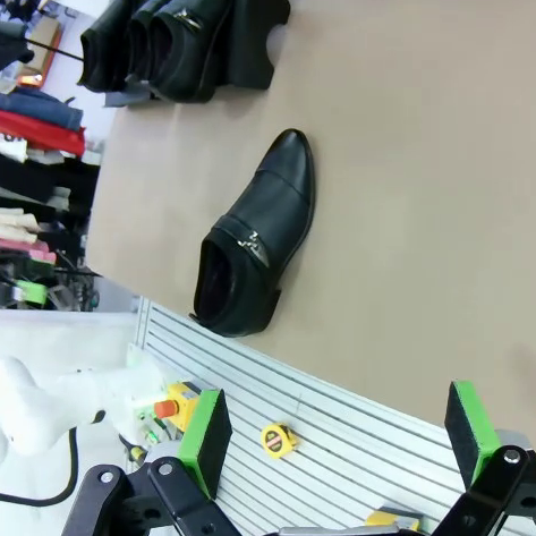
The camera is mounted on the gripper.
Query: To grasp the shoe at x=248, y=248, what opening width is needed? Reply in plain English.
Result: That'd be about 10.1 cm.
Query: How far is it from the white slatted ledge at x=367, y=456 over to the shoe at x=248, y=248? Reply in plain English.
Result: Roughly 37.2 cm in a straight line.
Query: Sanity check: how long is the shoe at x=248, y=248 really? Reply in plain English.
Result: Roughly 26.7 cm at its longest.
